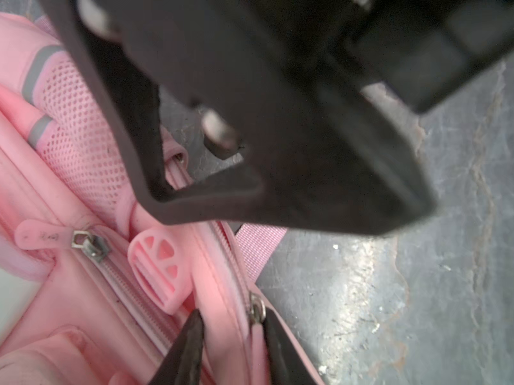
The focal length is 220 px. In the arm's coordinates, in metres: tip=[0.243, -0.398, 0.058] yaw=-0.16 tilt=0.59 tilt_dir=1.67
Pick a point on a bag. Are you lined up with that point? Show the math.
Bag: at (66, 287)
Going straight down, the gripper lands at: (231, 319)
Offset right in the picture ≈ -0.084 m
Offset up in the picture ≈ 0.009 m
Picture right, in the arm's axes = (cos(yaw), sin(yaw)) = (cos(-0.16), sin(-0.16)) = (0.987, -0.159)
Picture up, in the arm's axes = (-sin(yaw), cos(yaw)) = (0.159, 0.987)
Move = offset right × picture right + offset up × picture up = -0.084 × (0.987, -0.159) + 0.009 × (0.159, 0.987) = (-0.081, 0.022) m
Goal = tip + move = (0.243, -0.398) + (-0.081, 0.022) = (0.162, -0.376) m
Distance to move = √((-0.081)² + 0.022²) = 0.084 m
Lined up (within 0.02 m)? 0.084 ≥ 0.02, so no
